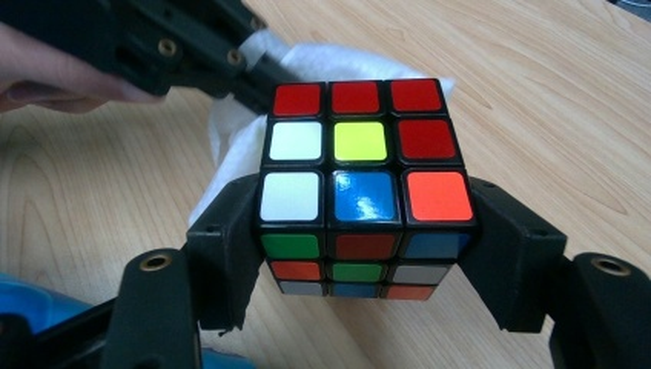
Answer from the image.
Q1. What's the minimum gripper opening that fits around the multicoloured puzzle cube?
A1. About 1.8 inches.

